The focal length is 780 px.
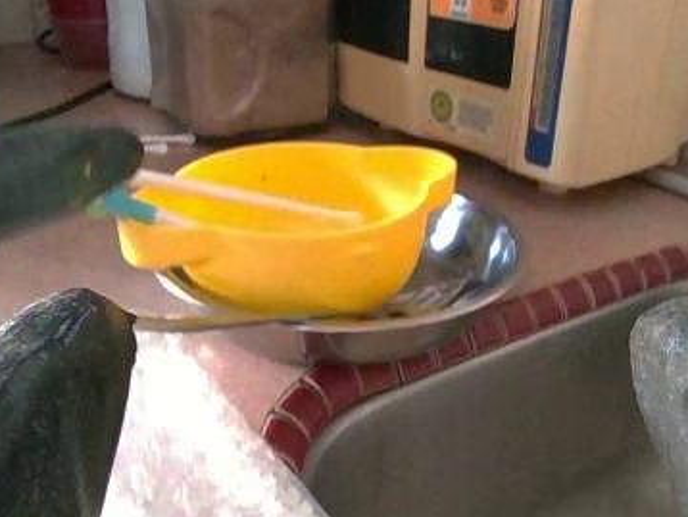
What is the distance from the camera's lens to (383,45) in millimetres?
517

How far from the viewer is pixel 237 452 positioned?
19.1cm

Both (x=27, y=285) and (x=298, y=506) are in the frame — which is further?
(x=27, y=285)

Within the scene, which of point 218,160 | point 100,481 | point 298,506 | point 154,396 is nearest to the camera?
point 100,481

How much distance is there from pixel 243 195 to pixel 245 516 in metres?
0.182

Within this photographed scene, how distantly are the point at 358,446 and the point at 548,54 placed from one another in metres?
0.231

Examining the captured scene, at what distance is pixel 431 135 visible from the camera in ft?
1.636

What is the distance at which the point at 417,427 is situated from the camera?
0.329 metres

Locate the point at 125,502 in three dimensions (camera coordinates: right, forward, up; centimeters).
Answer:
(-5.1, 17.9, -5.8)

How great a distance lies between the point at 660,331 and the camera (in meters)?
0.091

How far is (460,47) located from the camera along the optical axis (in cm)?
45.8

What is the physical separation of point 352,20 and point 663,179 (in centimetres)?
23.4

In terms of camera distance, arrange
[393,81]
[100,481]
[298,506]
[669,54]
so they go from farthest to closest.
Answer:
[393,81] → [669,54] → [298,506] → [100,481]

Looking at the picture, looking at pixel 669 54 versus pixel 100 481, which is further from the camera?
pixel 669 54

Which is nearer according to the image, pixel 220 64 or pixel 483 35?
pixel 483 35

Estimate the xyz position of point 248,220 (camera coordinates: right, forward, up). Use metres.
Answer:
(-0.041, 0.335, 0.016)

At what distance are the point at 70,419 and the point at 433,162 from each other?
0.942 ft

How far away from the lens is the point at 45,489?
0.068 meters

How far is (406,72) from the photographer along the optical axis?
0.502 metres

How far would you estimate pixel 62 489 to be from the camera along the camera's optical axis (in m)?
0.071

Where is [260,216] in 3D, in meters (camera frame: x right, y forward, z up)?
(-0.036, 0.338, 0.018)

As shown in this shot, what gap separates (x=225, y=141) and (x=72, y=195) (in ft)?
1.003

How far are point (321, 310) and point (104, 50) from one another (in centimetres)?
53.8
